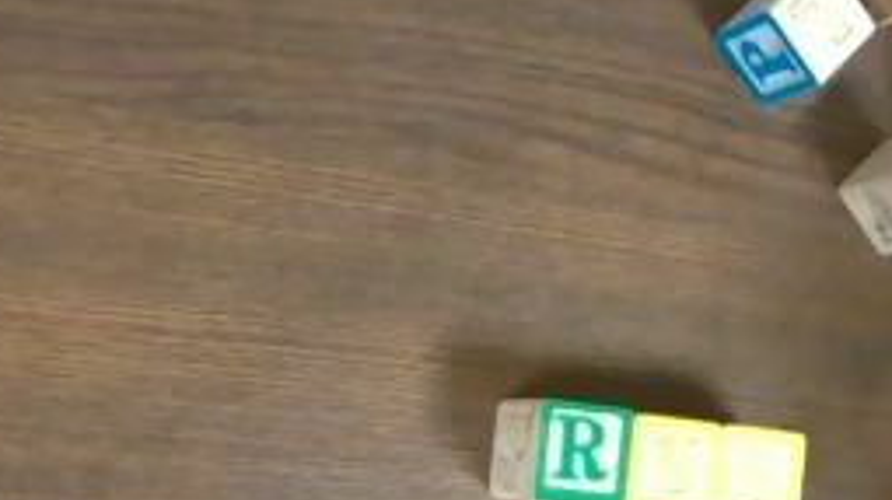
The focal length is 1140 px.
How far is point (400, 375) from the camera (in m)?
0.341
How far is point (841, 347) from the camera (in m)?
0.392
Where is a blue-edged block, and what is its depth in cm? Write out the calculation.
Position in the image: (757, 47)
Endpoints: (738, 21), (792, 99)
Apparent size = √((792 - 738)² + (99 - 21)²) = 95 px
Actual size ≈ 3.1 cm
Distance = focal length · actual size / apparent size = 1140 · 3.1 / 95 = 37.2 cm
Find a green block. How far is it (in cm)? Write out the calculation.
Position in the image: (585, 442)
Endpoints: (541, 451), (628, 462)
Apparent size = √((628 - 541)² + (462 - 451)²) = 88 px
Actual size ≈ 2.7 cm
Distance = focal length · actual size / apparent size = 1140 · 2.7 / 88 = 35.0 cm
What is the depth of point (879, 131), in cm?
39.8
